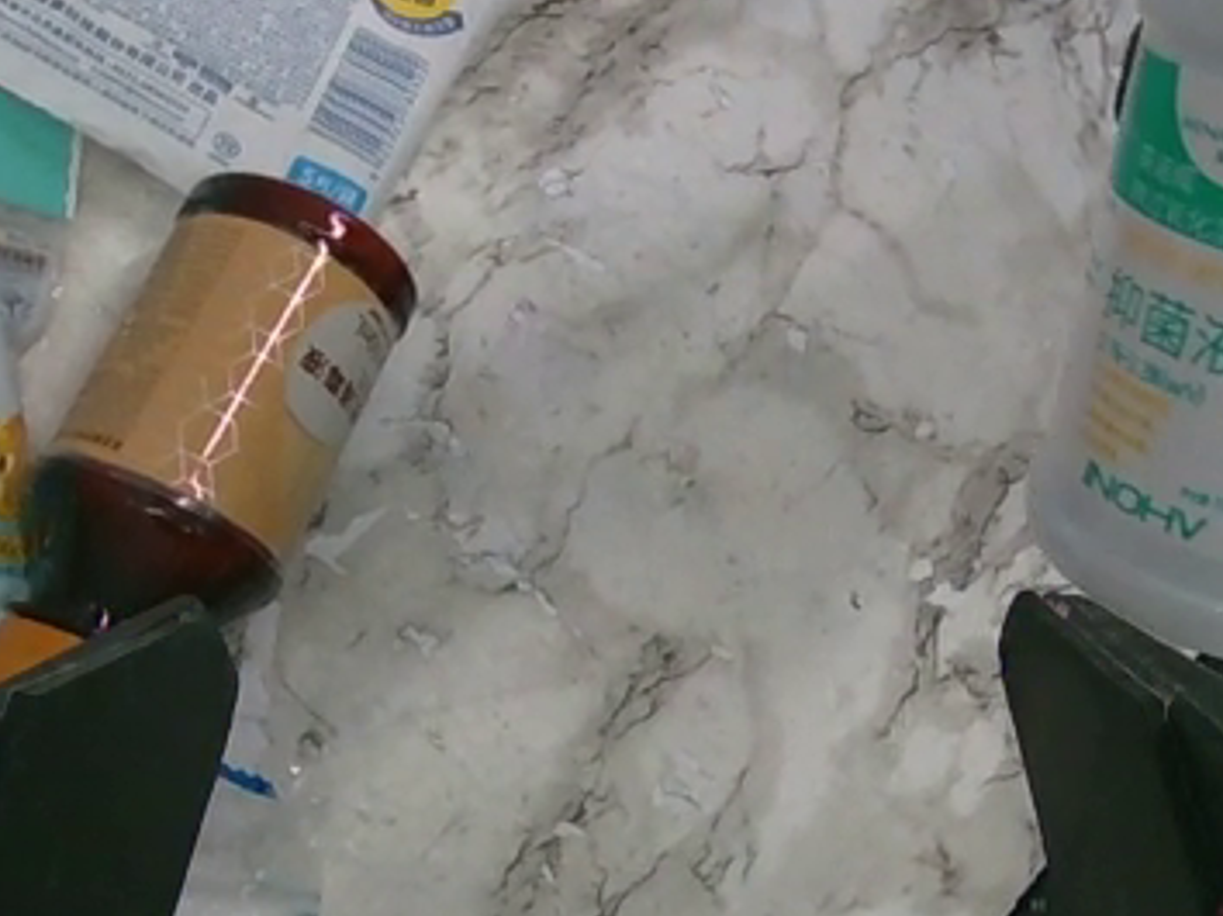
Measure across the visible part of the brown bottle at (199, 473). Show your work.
Actual size ~ 4.0 cm
Opposite edges: (74, 409), (304, 528)
Apparent size = sqrt((304 - 74)**2 + (528 - 409)**2) = 259 px
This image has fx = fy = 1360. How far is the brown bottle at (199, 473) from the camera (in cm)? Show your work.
Distance = focal length * actual size / apparent size = 1360 * 4.0 / 259 = 21.0 cm
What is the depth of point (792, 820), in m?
0.313
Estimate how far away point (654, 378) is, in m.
0.315
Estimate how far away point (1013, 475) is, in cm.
37.6
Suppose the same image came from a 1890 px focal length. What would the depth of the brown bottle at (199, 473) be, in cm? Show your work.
Distance = focal length * actual size / apparent size = 1890 * 4.0 / 259 = 29.2 cm
